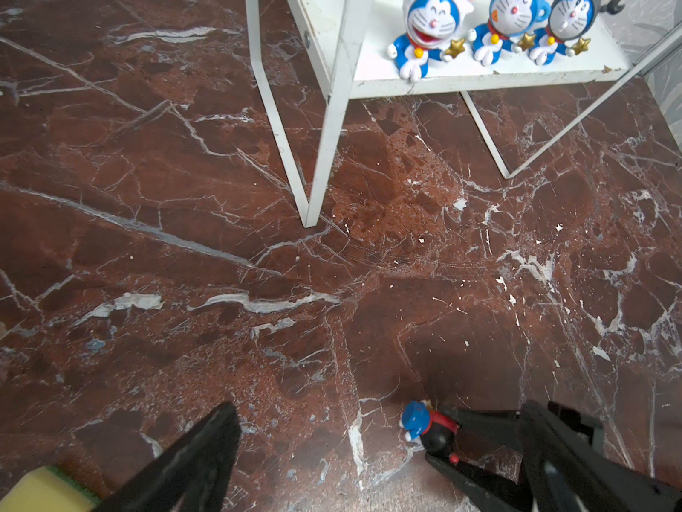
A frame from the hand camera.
Would you say the blue toy at column 517, row 24 is left or right of the gripper?
Right.
Would moving the gripper 30 centimetres in its pointing direction leave it still before the blue toy at column 517, row 24? Answer yes or no.
No.
Vertically, in the gripper's view, how far is the blue toy at column 517, row 24 from the jaws' center line? No need to be exact.
13 centimetres up.
